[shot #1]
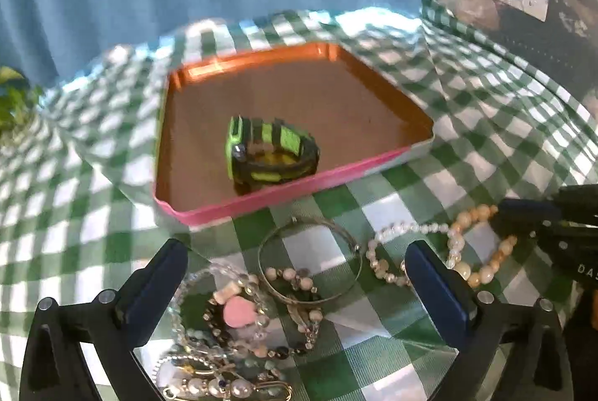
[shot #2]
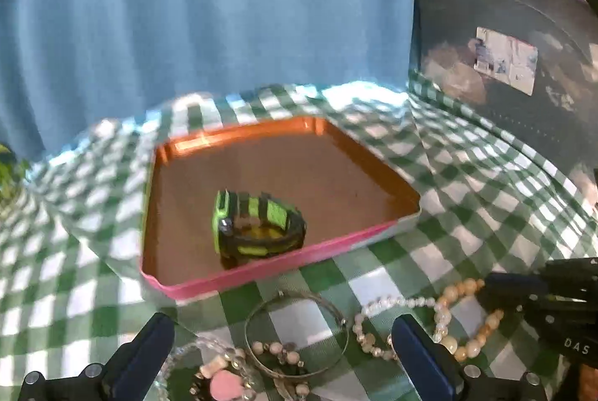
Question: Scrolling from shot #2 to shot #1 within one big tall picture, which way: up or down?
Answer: Down.

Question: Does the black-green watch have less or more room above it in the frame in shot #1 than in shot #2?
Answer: Less.

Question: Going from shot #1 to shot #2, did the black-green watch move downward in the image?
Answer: Yes.

